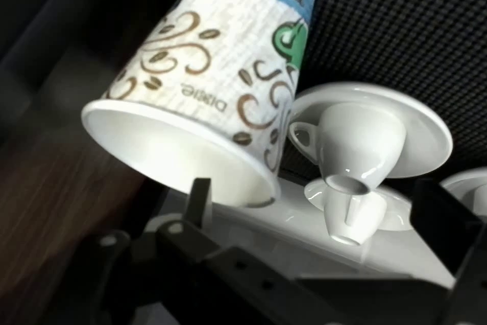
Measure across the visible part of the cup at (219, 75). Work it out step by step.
Physical size ≈ 7.2 cm
Opposite edges: (130, 60), (296, 89)
Size in the image = √((296 − 130)² + (89 − 60)²) = 169 px
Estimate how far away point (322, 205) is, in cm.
45.0
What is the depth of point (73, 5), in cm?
13.5
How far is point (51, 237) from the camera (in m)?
0.248
